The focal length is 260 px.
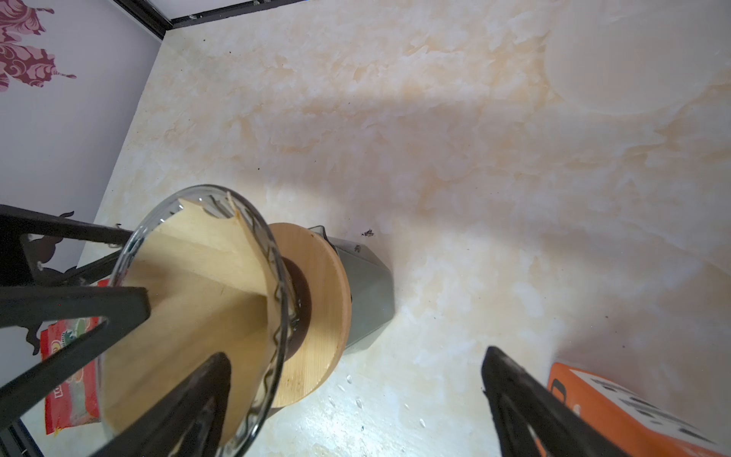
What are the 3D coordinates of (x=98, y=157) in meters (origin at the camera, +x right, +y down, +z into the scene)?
(-0.512, -0.110, 0.511)

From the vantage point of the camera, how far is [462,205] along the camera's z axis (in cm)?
22.9

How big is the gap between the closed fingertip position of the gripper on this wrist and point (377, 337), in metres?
0.15

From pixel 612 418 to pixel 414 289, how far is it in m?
0.13

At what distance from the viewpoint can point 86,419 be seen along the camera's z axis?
303 millimetres

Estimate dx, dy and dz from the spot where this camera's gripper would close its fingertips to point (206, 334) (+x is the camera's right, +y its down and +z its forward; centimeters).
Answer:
(-7.9, 1.0, 4.5)

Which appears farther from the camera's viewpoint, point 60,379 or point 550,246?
point 550,246

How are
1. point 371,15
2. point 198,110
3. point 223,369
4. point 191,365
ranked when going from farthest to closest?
point 198,110 > point 371,15 > point 191,365 > point 223,369

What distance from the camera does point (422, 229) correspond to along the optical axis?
0.24 m

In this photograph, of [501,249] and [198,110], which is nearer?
[501,249]

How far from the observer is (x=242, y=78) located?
39.3cm

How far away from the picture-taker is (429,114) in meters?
0.26

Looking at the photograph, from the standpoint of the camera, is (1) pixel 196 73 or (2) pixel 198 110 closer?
(2) pixel 198 110

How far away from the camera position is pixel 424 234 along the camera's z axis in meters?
0.24

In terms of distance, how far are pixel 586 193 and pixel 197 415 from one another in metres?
0.27

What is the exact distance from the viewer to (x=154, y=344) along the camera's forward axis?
12.8 cm

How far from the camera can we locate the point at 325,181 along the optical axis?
11.53 inches

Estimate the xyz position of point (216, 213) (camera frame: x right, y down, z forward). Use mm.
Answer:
(-56, -1, 104)

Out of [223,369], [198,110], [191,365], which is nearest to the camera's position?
[223,369]

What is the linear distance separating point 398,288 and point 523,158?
0.495 feet

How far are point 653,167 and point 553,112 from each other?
0.08m

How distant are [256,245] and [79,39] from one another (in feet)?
2.19

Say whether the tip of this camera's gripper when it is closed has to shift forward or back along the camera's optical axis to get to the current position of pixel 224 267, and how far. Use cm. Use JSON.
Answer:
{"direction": "forward", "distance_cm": 4.4}

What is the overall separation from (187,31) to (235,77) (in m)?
0.21

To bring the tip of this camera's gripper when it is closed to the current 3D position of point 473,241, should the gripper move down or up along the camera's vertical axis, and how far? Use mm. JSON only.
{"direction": "up", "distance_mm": 31}

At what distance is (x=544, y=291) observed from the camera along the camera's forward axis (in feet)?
0.63

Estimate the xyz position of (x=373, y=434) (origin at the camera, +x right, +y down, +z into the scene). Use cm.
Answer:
(1.6, 17.3, 21.7)
